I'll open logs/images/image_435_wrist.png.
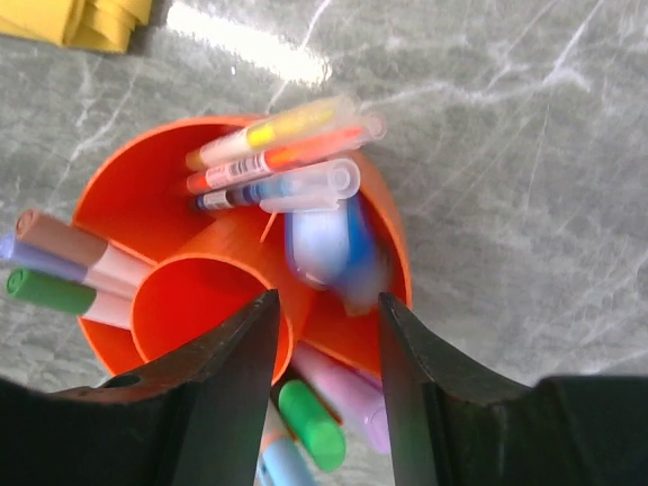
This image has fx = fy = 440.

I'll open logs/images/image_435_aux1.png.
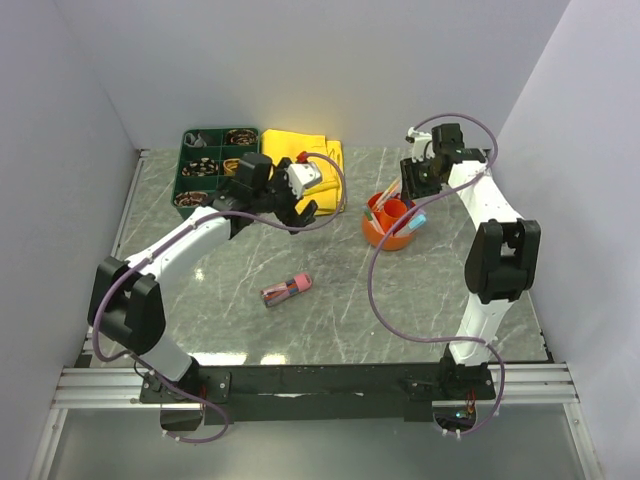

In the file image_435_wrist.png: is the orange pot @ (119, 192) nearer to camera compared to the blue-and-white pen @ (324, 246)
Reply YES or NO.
NO

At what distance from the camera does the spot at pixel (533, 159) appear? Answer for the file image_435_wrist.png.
approx. 23.6 centimetres

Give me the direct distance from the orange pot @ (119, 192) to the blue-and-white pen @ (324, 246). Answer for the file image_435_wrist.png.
approx. 9.7 centimetres

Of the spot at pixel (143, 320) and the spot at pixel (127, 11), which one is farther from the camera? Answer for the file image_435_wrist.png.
the spot at pixel (127, 11)

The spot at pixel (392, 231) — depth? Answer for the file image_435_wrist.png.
approx. 16.1 centimetres

